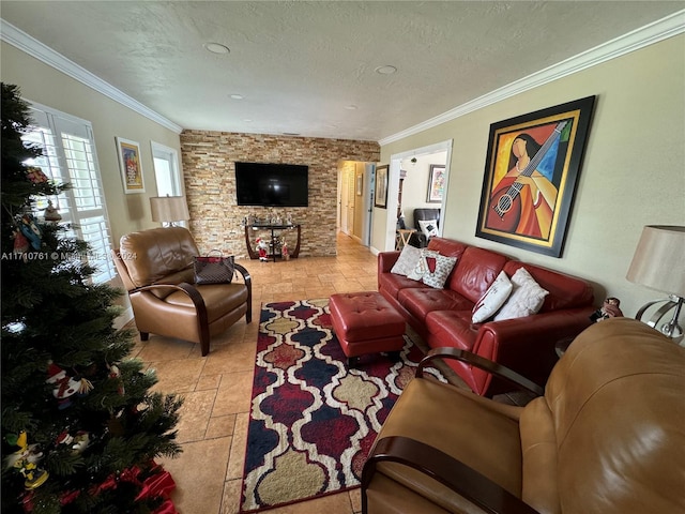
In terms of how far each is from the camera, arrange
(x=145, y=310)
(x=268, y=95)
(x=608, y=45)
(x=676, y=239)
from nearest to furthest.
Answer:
(x=676, y=239)
(x=608, y=45)
(x=145, y=310)
(x=268, y=95)

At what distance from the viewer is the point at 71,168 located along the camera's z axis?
227cm

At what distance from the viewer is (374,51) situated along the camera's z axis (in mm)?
1950

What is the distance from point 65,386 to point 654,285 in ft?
7.71

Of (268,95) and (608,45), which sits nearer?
(608,45)

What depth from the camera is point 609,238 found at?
1.91 metres

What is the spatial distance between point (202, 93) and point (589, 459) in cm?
389

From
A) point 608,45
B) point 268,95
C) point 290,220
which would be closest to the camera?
point 608,45

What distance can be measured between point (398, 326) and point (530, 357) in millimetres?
887

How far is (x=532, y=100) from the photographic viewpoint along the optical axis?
2.42 meters

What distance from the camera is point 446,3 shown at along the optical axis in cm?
143

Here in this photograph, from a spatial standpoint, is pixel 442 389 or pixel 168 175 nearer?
pixel 442 389

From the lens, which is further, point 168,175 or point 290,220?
point 290,220

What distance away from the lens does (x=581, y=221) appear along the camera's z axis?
2084mm

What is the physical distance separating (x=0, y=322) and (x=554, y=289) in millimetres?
2820

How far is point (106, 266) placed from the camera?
265 cm

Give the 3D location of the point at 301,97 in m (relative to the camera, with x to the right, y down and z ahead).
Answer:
(-0.46, -1.76, 3.00)

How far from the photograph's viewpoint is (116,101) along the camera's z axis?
297 cm

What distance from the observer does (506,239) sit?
8.89 ft

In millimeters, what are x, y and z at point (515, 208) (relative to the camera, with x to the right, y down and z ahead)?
(1656, -467, 2598)

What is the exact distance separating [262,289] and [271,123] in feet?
8.46

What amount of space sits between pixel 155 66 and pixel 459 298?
3432 millimetres

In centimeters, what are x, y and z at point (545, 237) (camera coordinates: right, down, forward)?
(176, -17, 235)
